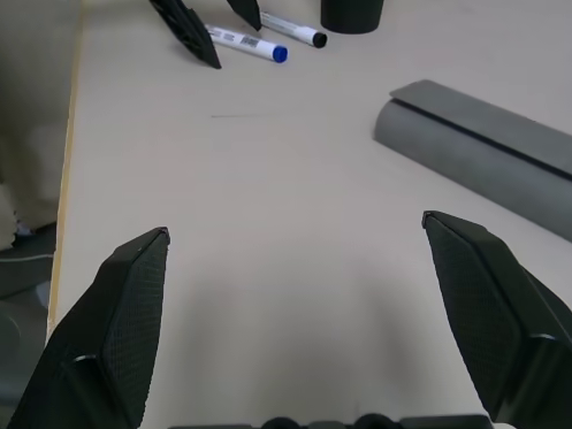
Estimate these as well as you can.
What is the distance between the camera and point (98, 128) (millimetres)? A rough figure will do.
roughly 319 millimeters
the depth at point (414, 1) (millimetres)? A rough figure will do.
roughly 551 millimeters
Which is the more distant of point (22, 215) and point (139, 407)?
point (22, 215)
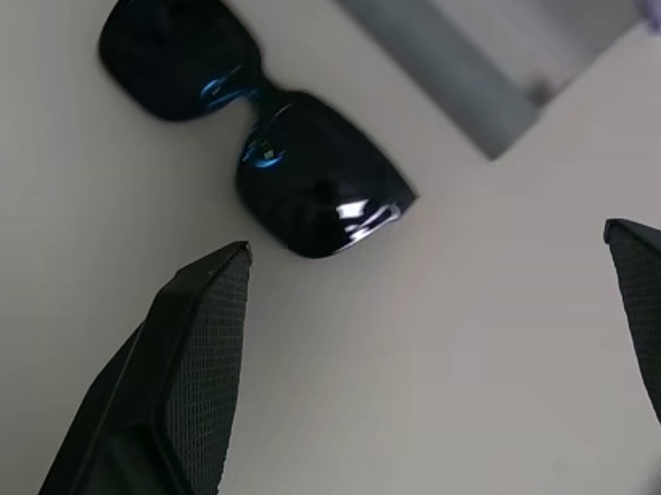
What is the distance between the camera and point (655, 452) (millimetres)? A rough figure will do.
roughly 265 millimeters
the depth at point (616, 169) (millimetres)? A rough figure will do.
roughly 309 millimeters
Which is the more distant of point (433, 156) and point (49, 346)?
point (433, 156)
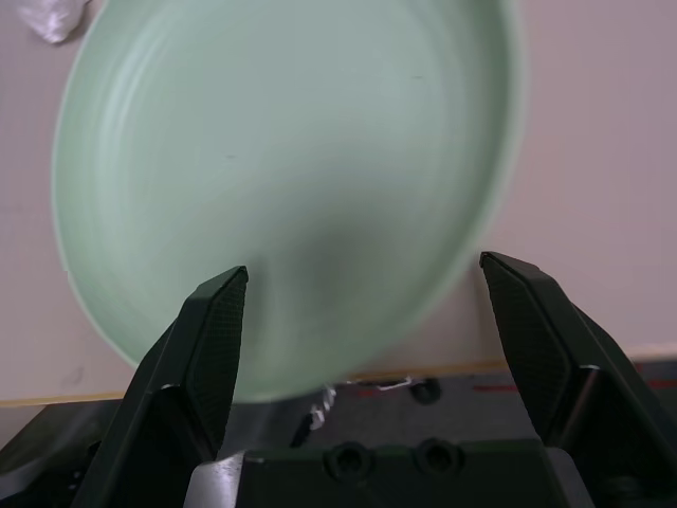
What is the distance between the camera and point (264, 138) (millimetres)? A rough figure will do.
roughly 173 millimeters
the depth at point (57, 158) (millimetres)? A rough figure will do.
roughly 193 millimeters
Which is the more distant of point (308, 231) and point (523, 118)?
point (308, 231)
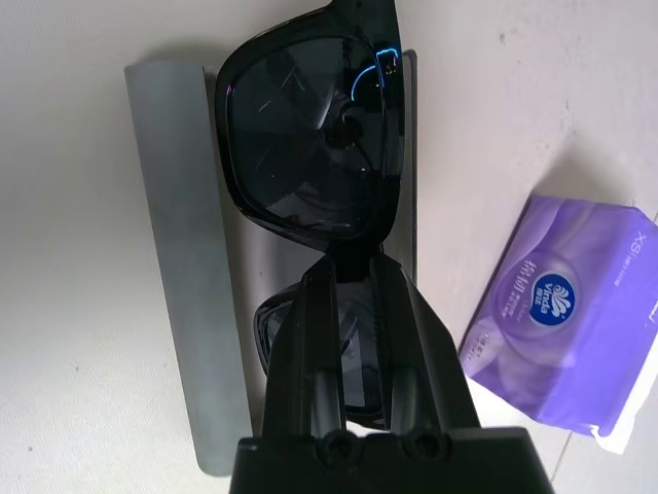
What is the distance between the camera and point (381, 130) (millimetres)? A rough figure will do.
roughly 106 millimeters
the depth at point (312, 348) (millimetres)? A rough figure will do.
roughly 87 millimeters
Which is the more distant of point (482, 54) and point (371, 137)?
point (482, 54)
